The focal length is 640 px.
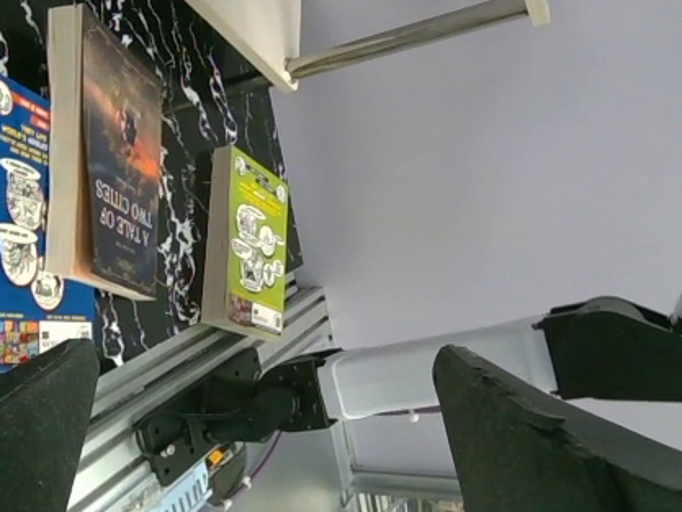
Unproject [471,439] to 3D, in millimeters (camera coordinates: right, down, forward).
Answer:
(25, 36, 127)

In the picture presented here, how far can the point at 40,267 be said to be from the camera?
16.75 inches

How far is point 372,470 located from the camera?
0.946 meters

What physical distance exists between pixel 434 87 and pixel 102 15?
397 millimetres

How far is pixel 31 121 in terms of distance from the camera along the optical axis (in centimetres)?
42.9

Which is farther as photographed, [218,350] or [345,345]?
[345,345]

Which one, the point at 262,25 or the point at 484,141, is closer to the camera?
the point at 262,25

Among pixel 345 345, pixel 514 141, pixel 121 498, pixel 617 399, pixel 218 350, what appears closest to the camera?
pixel 617 399

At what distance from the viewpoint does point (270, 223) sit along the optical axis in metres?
0.757

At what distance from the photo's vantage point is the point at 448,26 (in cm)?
66.8

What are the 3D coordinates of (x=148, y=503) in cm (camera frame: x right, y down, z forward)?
(-17.3, 22.2, 55.0)

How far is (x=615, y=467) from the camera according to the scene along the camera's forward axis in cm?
8.0

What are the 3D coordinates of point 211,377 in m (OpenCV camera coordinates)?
(-0.132, 0.124, 0.638)

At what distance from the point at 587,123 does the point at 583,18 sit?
0.111 metres

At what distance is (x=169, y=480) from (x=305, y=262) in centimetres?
41.1

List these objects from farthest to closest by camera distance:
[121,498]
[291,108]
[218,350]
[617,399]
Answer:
[291,108] > [218,350] > [121,498] > [617,399]

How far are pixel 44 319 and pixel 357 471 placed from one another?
2.086 feet

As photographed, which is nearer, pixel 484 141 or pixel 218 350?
pixel 218 350

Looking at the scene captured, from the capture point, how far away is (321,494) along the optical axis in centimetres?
85.6

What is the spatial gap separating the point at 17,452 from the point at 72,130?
398 millimetres

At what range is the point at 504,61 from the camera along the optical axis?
0.755 m

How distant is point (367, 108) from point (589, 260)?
1.065 feet

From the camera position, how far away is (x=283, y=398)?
55.4 cm
